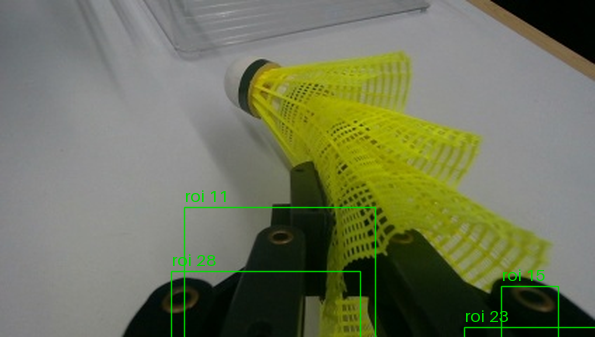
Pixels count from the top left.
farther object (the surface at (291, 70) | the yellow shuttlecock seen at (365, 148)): The surface at (291, 70)
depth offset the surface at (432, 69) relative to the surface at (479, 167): 5.7 centimetres
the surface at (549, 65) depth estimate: 28.1 centimetres
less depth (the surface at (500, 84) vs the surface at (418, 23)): The surface at (500, 84)
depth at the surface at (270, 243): 6.9 centimetres
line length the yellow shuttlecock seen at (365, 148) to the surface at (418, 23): 24.8 centimetres
